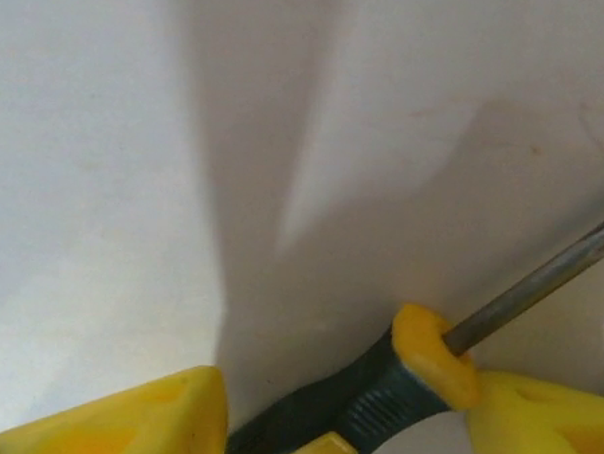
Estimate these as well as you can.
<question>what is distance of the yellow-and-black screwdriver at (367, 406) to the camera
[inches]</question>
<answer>approx. 3 in</answer>
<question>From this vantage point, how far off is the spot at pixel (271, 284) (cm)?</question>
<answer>approx. 9 cm</answer>
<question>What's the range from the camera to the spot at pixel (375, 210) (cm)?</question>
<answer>approx. 8 cm</answer>
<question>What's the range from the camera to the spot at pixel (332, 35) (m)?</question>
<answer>approx. 0.07 m</answer>
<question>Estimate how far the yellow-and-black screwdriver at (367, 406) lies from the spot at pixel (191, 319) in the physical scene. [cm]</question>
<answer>approx. 3 cm</answer>
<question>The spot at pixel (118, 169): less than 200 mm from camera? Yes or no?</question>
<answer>yes</answer>
